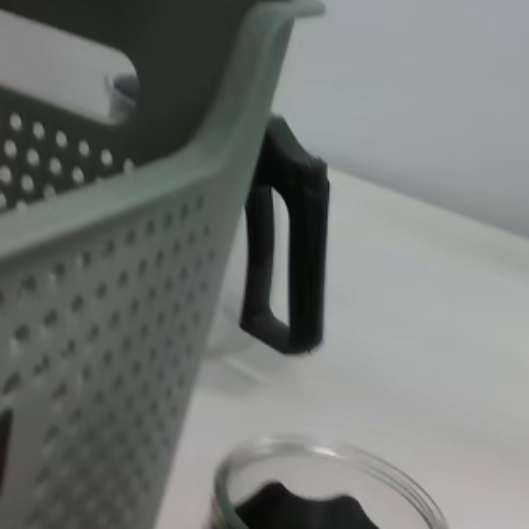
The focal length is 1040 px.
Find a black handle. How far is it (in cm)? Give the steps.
Position in the image: (289, 171)
Edges: (281, 352), (290, 130)
Apparent size = √((290 - 281)² + (352 - 130)²) = 222 px
Real size ≈ 10.5 cm
Depth = focal length × real size / apparent size = 1040 × 10.5 / 222 = 49.2 cm
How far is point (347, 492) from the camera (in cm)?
42.4
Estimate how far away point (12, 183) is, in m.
0.387
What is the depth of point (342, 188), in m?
0.869
